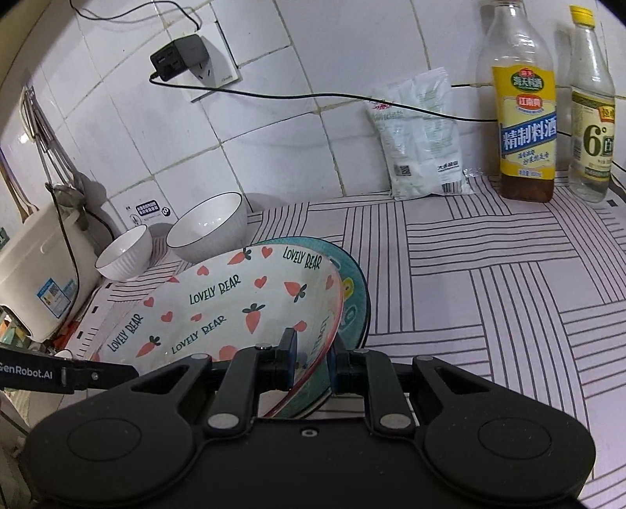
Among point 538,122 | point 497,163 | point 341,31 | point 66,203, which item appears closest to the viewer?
point 538,122

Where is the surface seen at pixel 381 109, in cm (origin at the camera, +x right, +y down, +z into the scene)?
(8.2, -18.1, 28.4)

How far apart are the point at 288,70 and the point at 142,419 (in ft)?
1.21

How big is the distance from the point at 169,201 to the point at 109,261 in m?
0.16

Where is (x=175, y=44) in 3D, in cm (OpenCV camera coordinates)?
(-14.3, -24.2, 21.8)

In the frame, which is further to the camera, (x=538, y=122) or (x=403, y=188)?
(x=403, y=188)

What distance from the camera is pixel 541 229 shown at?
0.769 feet

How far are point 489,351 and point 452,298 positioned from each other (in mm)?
58

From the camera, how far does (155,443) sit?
45mm

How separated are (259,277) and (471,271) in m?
0.19

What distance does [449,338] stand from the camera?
198 millimetres

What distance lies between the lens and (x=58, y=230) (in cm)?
39.2

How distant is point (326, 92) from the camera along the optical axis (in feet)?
1.01

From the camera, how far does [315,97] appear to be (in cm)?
31.6

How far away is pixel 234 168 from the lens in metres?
0.41

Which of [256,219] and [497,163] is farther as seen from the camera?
[256,219]

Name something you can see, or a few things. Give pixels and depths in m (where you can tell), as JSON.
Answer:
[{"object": "white pouch", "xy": [425, 137], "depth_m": 0.277}, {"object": "rice cooker", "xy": [39, 274]}]

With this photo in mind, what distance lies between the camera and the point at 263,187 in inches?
16.59
